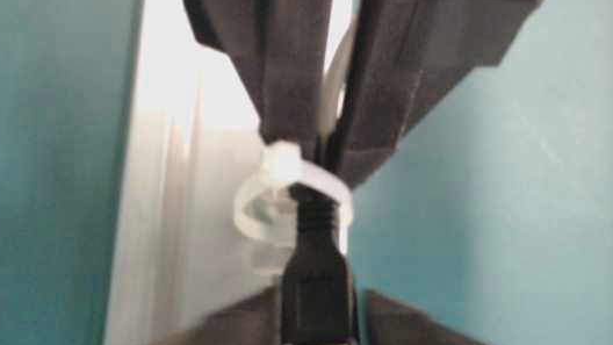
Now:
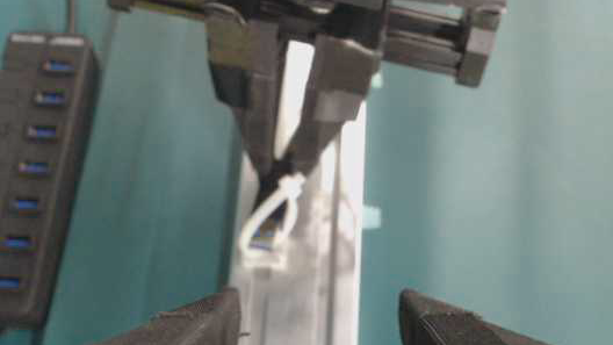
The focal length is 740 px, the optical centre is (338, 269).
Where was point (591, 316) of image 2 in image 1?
out of view
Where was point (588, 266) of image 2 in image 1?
out of view
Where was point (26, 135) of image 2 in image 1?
out of view
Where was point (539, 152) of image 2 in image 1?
out of view
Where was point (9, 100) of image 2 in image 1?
out of view
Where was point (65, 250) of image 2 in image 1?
out of view
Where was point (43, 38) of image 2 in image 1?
out of view
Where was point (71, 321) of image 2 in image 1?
out of view
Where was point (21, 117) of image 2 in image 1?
out of view
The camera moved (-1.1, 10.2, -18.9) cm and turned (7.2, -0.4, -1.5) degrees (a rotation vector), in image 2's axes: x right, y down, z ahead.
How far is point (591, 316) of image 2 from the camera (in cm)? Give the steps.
In image 1: out of view, so can't triangulate
Depth ≈ 36.6 cm
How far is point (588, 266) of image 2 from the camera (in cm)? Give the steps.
In image 1: out of view, so can't triangulate
Depth ≈ 37.7 cm
